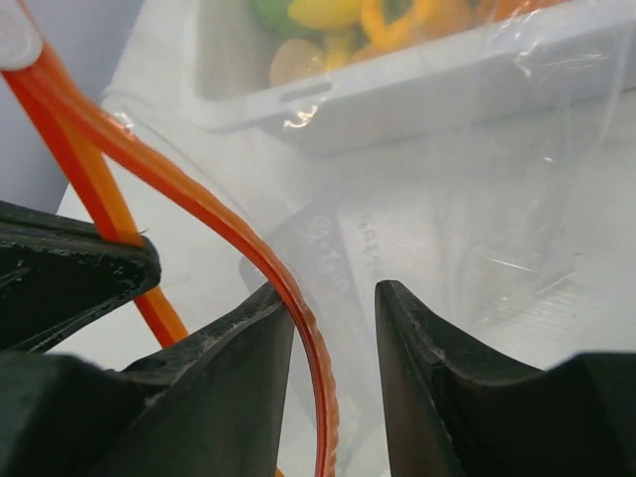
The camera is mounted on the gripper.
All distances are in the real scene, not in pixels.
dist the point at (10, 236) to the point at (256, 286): 31.7 cm.
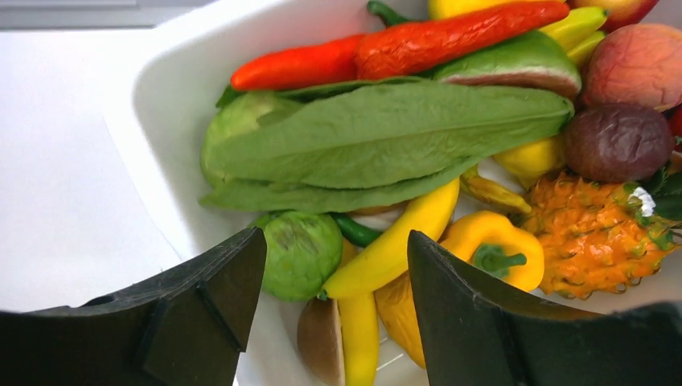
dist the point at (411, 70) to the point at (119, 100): 17.9 cm.
